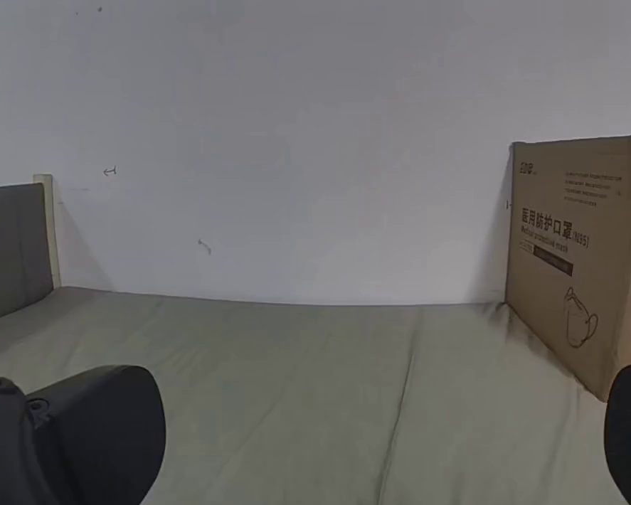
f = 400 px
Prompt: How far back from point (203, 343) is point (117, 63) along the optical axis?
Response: 17.6 cm

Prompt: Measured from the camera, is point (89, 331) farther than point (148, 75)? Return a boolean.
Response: false

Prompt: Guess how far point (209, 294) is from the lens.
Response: 125.4 cm

